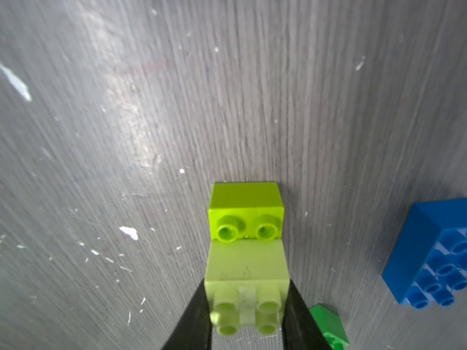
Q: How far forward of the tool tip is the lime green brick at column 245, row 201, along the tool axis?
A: Approximately 0.7 centimetres.
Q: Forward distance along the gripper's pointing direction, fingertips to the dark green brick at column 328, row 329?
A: 1.8 centimetres or so.
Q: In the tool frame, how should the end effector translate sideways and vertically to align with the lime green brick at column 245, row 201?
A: Shift 0.4 centimetres to the left and 4.2 centimetres up.
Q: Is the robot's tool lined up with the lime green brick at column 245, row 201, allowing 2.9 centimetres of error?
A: no
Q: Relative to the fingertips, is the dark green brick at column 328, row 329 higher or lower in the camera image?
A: The dark green brick at column 328, row 329 is lower in the camera image.
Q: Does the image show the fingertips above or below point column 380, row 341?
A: The fingertips appear above point column 380, row 341 in the image.
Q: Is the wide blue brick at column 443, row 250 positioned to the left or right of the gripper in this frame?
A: For the wide blue brick at column 443, row 250, it's right.
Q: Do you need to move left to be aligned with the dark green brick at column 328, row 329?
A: no
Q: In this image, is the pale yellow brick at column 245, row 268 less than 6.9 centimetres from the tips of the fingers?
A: yes
